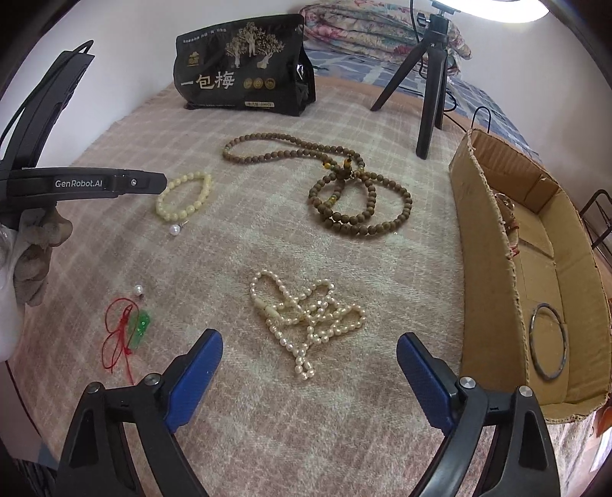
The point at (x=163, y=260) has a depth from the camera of 16 cm.
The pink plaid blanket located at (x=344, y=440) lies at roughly 10 cm from the camera.
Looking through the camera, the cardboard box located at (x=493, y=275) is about 10 cm away.
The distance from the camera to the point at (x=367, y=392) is 12 cm.
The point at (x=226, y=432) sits 10 cm from the camera.
